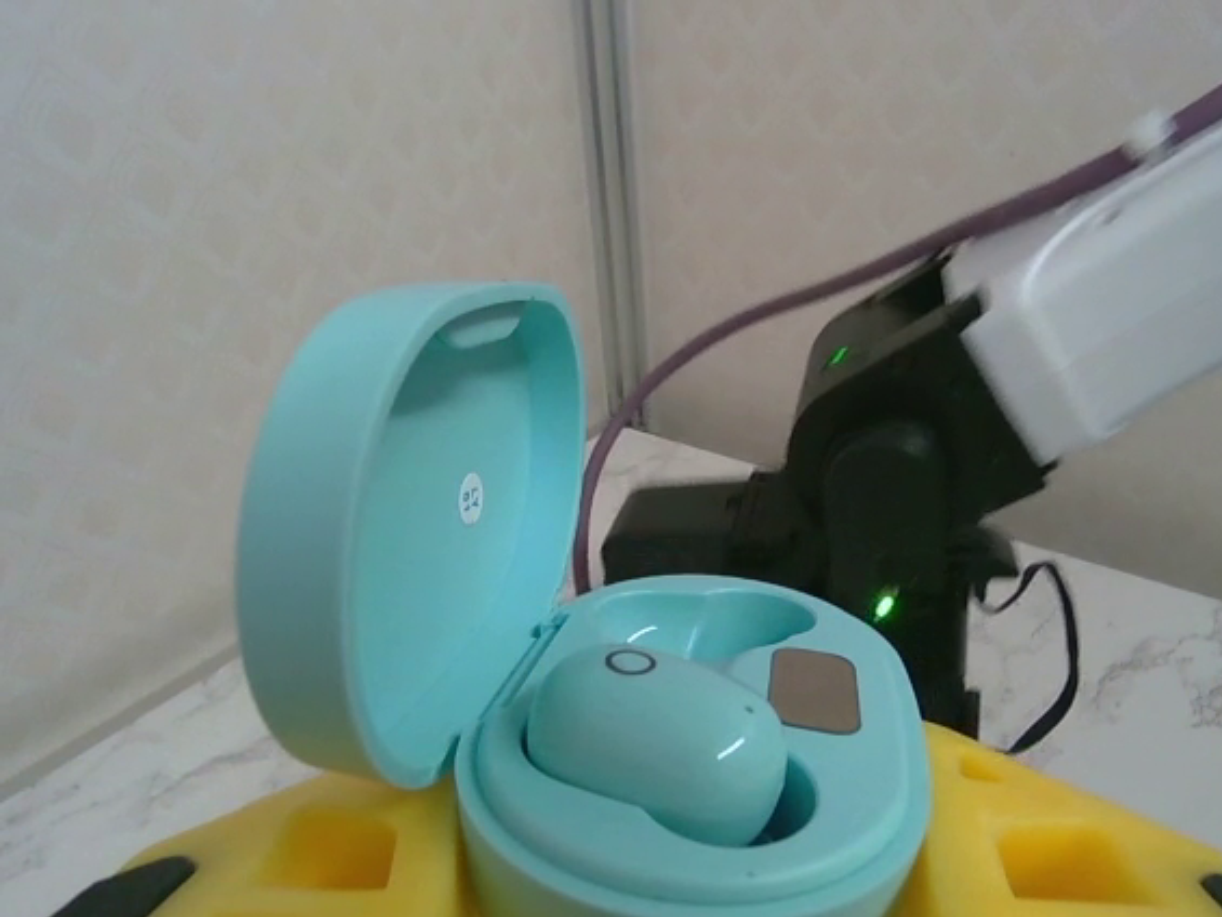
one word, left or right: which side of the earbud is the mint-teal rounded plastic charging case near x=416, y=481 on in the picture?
left
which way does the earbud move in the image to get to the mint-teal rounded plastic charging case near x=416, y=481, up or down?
up
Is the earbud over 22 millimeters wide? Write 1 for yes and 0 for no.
0
